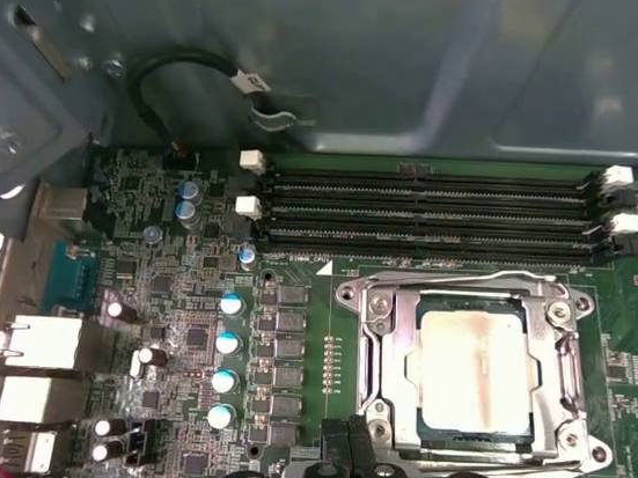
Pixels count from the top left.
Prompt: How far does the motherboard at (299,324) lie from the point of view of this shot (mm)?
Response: 173

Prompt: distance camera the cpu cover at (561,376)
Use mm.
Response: 167

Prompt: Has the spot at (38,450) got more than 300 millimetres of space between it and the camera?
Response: no

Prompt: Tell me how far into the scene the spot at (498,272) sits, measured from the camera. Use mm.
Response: 183

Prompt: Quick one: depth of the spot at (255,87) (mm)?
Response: 168

